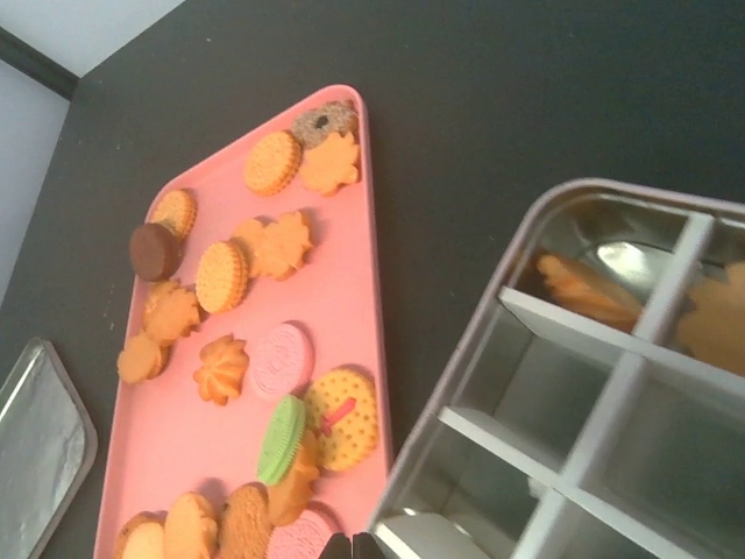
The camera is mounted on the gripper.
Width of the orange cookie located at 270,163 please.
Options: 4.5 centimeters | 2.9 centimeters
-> 4.5 centimeters
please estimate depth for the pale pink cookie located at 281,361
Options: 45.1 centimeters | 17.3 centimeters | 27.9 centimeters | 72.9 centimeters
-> 27.9 centimeters
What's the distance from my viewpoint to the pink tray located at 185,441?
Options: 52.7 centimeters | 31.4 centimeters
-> 31.4 centimeters
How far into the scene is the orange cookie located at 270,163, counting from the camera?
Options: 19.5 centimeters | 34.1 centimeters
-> 34.1 centimeters
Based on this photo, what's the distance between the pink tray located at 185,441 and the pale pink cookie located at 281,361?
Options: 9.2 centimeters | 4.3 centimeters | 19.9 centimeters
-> 9.2 centimeters
